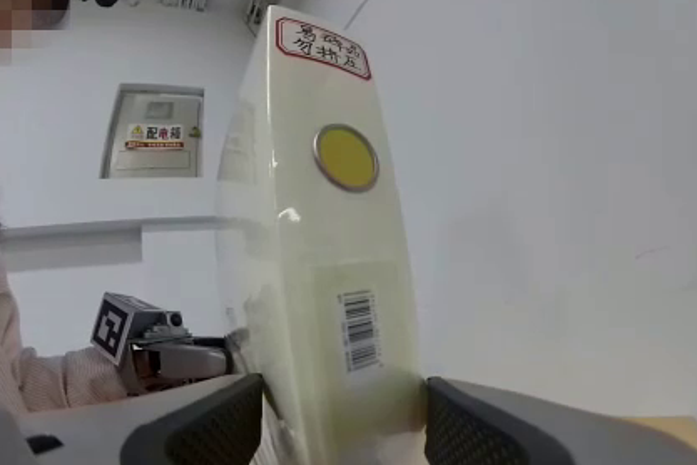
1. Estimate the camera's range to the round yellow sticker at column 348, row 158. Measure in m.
0.088 m.
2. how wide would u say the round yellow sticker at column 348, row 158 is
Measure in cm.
2.7 cm.
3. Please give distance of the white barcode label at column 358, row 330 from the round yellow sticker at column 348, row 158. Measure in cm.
6.0 cm.
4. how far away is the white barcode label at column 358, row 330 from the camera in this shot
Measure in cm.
8.1 cm.
